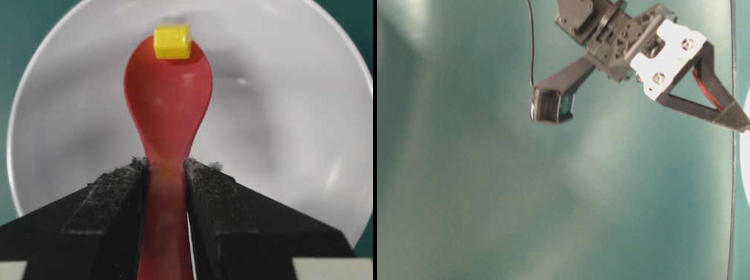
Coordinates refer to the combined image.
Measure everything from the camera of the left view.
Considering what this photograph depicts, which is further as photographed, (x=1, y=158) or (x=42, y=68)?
(x=1, y=158)

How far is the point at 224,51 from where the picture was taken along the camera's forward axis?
0.25 m

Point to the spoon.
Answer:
(169,98)

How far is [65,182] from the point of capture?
231 mm

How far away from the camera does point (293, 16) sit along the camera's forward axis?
22.0cm

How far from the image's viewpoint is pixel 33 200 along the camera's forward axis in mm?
213

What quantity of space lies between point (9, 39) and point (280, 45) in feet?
0.53

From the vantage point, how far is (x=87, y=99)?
24.4 centimetres

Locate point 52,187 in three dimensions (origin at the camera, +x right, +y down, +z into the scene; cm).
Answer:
(-6.3, 2.2, 22.4)

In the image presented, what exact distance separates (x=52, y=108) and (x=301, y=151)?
0.12 metres

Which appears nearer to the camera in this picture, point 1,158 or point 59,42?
point 59,42

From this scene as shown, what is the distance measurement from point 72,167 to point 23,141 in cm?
2.9

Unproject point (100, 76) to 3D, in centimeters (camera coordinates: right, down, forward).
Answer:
(-4.3, -3.2, 24.5)

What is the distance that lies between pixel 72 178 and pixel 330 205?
120 mm

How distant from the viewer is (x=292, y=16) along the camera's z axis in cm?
22.0

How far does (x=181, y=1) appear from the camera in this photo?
9.04 inches

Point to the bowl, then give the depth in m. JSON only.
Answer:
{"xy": [290, 120], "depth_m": 0.236}

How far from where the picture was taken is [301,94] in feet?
0.76

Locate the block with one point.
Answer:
[172,41]
